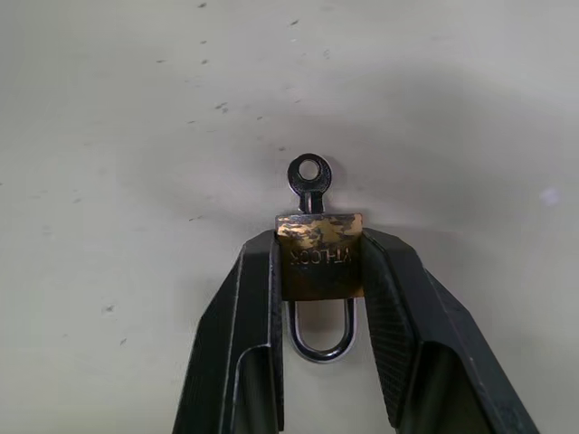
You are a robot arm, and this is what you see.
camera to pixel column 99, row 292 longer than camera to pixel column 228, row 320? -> yes
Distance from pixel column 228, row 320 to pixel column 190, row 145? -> about 60 mm
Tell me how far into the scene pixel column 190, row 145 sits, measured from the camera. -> about 106 mm
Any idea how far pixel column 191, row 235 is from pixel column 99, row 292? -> about 30 mm
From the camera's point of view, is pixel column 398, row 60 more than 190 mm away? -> no
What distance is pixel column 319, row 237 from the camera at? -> about 94 mm
